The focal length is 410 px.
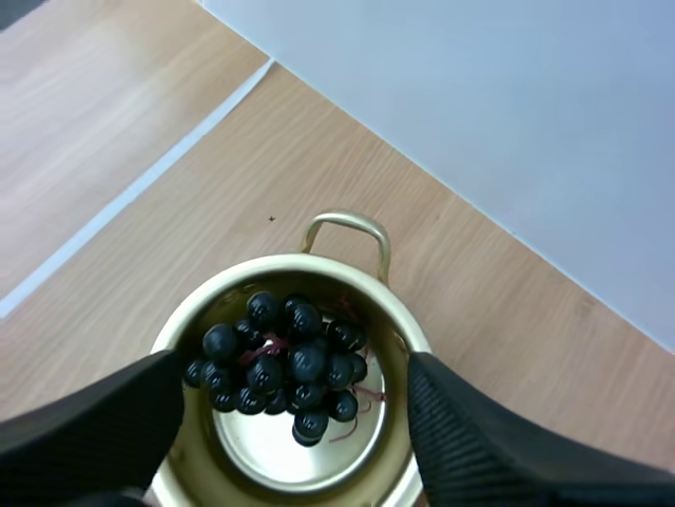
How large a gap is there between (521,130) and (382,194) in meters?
0.125

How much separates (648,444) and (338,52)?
0.355 meters

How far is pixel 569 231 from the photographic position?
27.7cm

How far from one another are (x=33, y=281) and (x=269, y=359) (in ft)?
0.738

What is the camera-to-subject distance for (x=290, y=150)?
350 millimetres

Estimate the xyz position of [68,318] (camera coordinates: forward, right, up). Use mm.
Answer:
(306, -206, -46)

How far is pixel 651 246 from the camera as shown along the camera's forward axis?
23.7cm

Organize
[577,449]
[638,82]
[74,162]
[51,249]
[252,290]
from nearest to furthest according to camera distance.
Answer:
1. [577,449]
2. [638,82]
3. [252,290]
4. [51,249]
5. [74,162]

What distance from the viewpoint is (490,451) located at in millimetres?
65

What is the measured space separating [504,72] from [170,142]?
0.891 feet

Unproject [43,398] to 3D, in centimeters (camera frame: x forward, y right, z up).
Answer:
(28.8, -21.1, -10.1)

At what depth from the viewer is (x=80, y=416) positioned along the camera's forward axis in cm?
7.4

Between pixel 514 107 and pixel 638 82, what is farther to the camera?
pixel 514 107

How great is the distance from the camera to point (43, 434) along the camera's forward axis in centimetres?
6.5

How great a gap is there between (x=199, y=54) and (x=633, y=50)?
1.140ft

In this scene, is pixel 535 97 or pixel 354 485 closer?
pixel 535 97

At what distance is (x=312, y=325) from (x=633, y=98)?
18.9 cm

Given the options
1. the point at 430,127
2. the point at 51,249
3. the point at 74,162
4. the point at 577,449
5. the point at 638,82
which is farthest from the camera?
the point at 74,162

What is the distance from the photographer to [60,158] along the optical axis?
1.141 feet

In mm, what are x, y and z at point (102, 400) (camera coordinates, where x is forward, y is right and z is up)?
(80, -47, -28)

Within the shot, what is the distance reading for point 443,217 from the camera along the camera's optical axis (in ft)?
1.088

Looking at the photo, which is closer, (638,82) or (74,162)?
(638,82)

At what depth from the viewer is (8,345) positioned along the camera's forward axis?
0.300 meters
